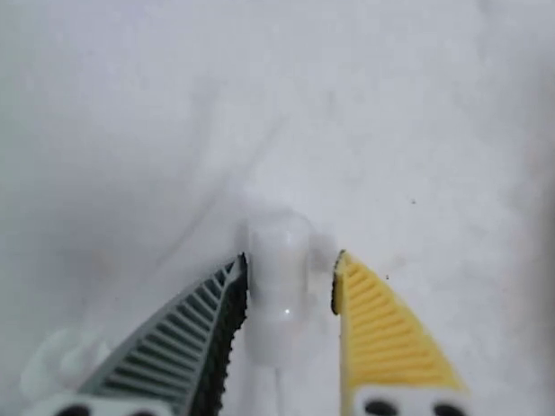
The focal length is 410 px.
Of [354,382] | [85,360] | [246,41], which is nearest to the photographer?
[354,382]

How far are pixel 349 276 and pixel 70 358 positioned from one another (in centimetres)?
10.5

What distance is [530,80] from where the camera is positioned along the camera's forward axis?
0.112 meters

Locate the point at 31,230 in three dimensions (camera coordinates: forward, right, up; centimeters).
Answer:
(12.9, -7.8, -0.7)

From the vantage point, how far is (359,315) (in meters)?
0.101

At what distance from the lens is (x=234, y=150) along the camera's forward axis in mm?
120

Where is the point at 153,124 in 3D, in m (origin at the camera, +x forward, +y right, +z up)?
(0.117, -0.036, 0.024)

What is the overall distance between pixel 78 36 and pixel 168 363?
3.47 inches

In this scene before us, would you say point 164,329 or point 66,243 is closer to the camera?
point 164,329

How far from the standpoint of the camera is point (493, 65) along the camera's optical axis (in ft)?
0.363

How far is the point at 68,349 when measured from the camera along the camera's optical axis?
0.474 feet

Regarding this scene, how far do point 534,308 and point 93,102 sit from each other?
0.155 meters

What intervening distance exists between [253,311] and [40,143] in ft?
0.264

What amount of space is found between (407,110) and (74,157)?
0.322 ft

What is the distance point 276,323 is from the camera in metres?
0.125

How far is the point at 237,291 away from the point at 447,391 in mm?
60

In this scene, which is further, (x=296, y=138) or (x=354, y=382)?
(x=296, y=138)

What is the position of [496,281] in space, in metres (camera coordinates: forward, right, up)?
(0.135, 0.073, -0.025)

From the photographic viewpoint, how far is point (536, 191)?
123mm

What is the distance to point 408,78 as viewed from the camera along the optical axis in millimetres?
113

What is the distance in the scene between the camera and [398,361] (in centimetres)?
8.9

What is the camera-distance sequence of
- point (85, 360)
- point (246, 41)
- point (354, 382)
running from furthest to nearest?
1. point (85, 360)
2. point (246, 41)
3. point (354, 382)

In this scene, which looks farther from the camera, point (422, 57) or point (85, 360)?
point (85, 360)
